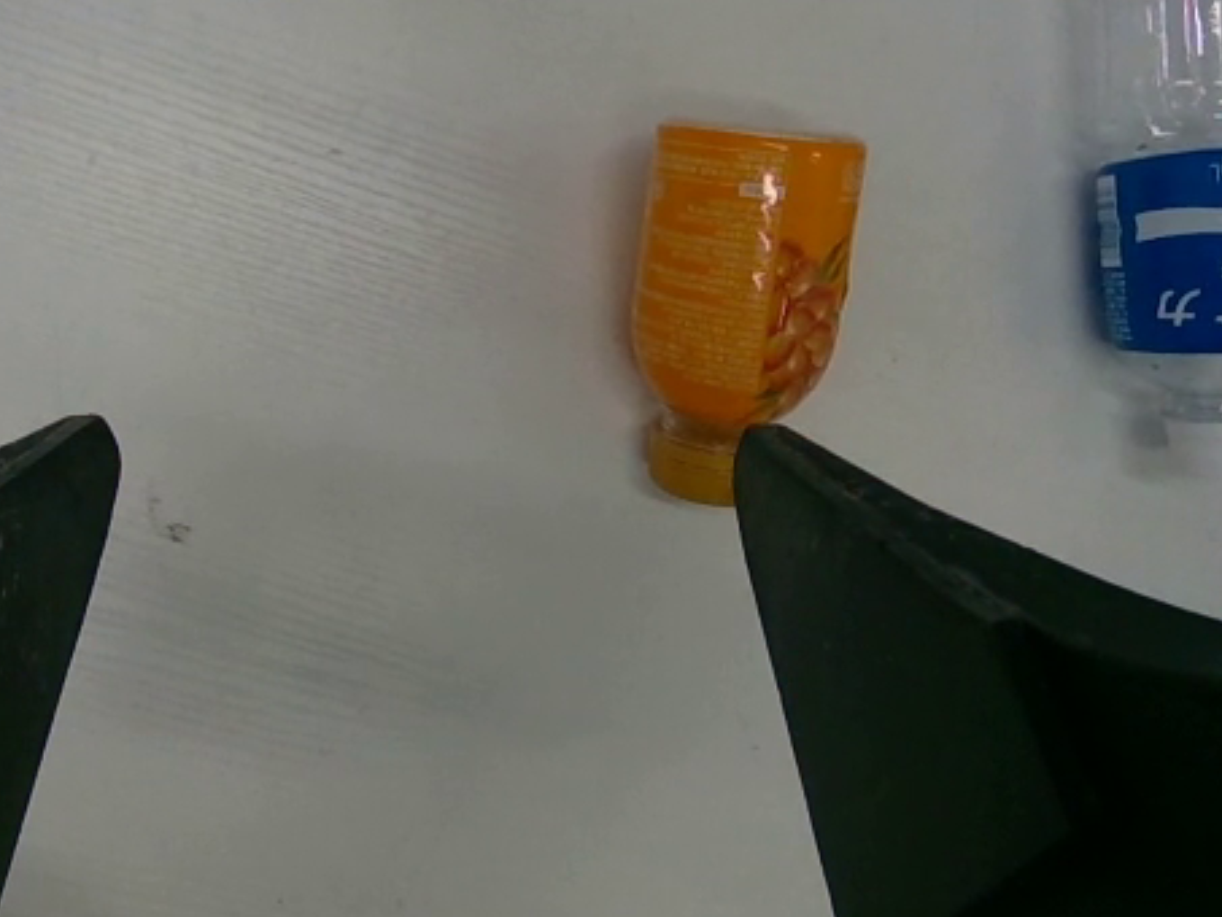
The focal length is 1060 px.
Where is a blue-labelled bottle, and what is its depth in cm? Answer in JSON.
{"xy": [1204, 184], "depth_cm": 34.1}
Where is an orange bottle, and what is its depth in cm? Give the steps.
Pixel: (748, 225)
Endpoints: (710, 503), (763, 132)
Size in the image = sqrt((763 - 710)^2 + (503 - 132)^2) = 375 px
Physical size ≈ 11.4 cm
Depth = focal length * physical size / size in the image = 1060 * 11.4 / 375 = 32.2 cm
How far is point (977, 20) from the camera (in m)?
0.380
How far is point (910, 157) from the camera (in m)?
0.375
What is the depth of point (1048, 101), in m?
0.386
